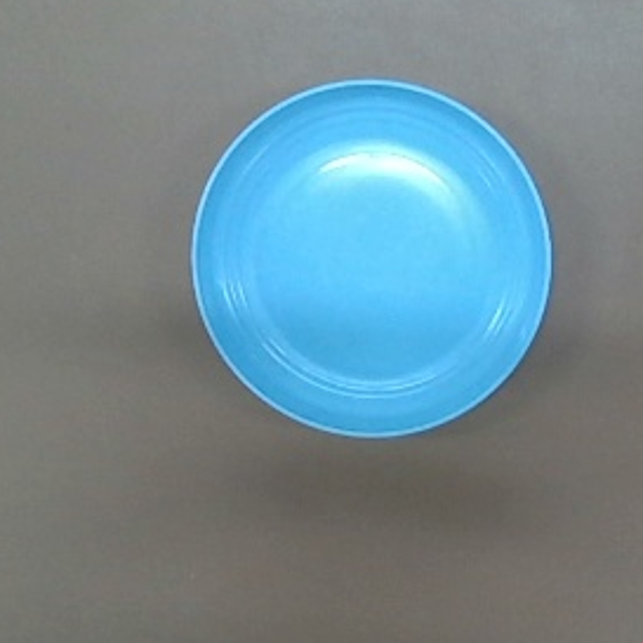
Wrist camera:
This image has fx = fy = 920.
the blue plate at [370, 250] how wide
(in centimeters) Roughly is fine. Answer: 20
